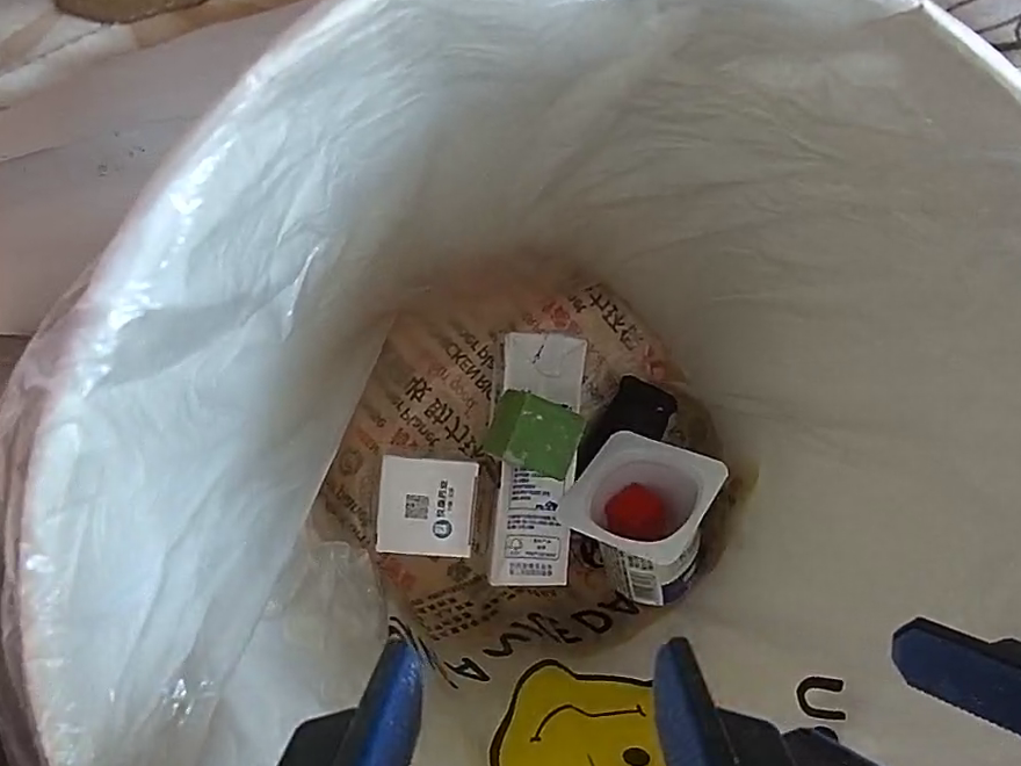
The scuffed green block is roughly 39 mm across.
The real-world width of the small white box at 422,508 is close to 41 mm.
